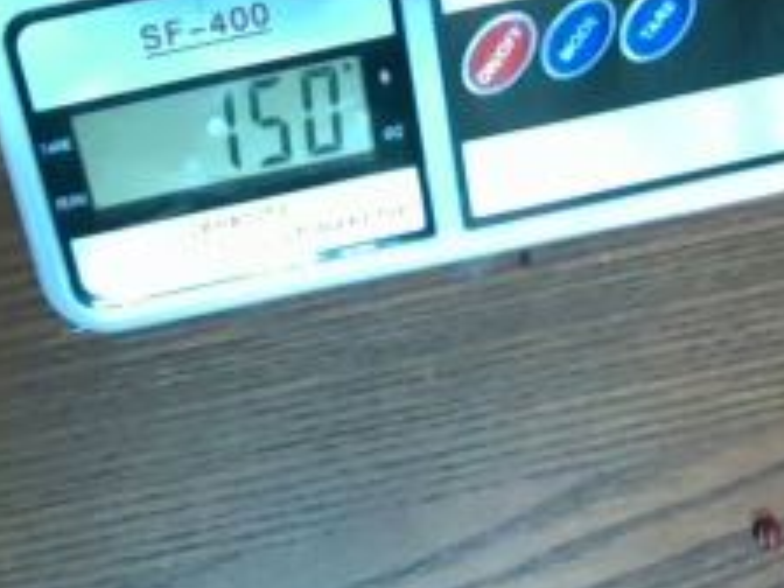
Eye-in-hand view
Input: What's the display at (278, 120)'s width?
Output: 0.018 m
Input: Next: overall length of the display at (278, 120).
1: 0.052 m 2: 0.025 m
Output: 1: 0.052 m
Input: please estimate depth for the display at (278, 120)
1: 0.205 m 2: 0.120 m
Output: 1: 0.205 m
